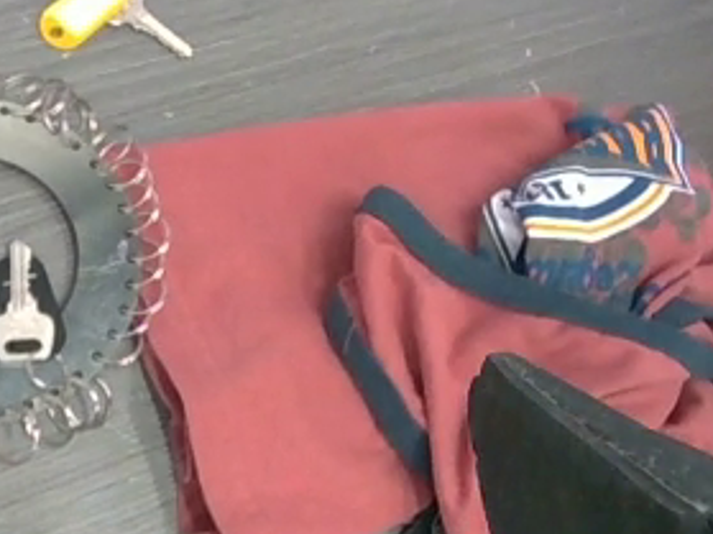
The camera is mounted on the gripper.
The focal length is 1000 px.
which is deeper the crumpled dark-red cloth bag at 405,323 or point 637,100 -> point 637,100
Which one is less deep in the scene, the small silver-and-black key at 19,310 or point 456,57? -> the small silver-and-black key at 19,310
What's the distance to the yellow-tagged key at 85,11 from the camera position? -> roughly 439 millimetres
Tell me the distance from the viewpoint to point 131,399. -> roughly 405 millimetres
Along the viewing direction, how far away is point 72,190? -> roughly 416 millimetres
